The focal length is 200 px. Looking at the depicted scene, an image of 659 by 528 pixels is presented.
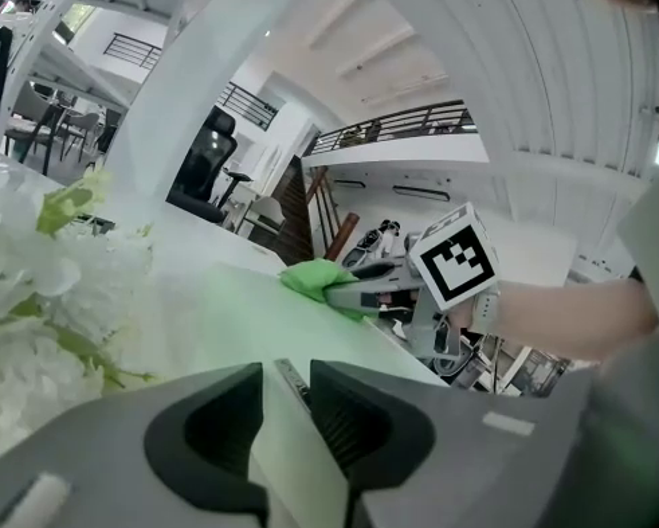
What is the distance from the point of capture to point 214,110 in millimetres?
1103

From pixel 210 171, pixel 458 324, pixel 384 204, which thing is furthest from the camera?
pixel 384 204

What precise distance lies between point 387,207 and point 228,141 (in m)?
3.827

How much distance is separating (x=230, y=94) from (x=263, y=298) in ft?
22.618

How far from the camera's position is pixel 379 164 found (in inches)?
149.79

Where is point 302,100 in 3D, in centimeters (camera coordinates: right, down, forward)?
(-56.8, -467.9, 481.6)

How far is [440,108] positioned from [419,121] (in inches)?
20.08

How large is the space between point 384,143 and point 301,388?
4.307 m

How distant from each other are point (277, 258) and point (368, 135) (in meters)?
4.909

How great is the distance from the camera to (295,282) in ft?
0.837

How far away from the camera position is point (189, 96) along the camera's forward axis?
1.433 ft

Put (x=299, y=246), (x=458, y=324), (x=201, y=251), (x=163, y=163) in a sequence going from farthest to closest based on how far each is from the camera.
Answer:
1. (x=299, y=246)
2. (x=163, y=163)
3. (x=201, y=251)
4. (x=458, y=324)

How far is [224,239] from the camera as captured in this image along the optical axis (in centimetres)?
53.0

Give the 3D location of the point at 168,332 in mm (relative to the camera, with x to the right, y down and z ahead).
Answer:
(-127, 57, 125)

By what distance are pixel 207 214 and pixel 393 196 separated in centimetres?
419.6

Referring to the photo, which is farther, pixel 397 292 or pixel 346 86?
pixel 346 86

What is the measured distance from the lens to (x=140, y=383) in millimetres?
72

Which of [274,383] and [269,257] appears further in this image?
[269,257]

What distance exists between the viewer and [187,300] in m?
0.184

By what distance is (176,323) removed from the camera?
14.3cm

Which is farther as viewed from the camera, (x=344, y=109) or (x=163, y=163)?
(x=344, y=109)

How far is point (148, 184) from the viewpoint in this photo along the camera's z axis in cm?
47.2

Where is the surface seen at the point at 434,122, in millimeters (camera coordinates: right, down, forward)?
(1930, -2426, 3055)
